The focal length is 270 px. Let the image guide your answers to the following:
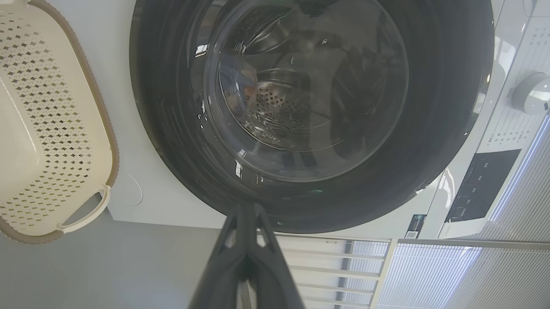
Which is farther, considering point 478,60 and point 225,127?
point 225,127

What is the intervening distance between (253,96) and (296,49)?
96 millimetres

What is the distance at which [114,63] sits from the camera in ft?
1.274

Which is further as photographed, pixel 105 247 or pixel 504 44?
pixel 105 247

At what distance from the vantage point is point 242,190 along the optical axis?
449 millimetres

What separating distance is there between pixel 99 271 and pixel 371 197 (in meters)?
0.574

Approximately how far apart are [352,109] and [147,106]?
0.309 m

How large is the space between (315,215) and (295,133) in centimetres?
14.0

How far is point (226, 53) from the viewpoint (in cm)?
39.6

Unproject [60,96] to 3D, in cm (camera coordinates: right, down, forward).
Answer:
(-32.2, -8.7, 37.9)

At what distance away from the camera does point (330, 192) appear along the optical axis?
0.449m

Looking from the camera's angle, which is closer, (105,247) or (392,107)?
(392,107)

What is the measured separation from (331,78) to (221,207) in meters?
0.269

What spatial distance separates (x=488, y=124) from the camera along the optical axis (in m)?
0.393

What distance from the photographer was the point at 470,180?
444mm

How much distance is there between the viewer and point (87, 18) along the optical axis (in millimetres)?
360

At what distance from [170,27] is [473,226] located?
1.935ft

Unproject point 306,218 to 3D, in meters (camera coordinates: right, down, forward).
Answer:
(0.052, 0.107, 0.451)

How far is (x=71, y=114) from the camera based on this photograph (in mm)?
390

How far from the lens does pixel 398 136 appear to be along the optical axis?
1.346 ft

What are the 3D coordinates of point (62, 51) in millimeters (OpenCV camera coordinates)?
(-298, -146, 356)
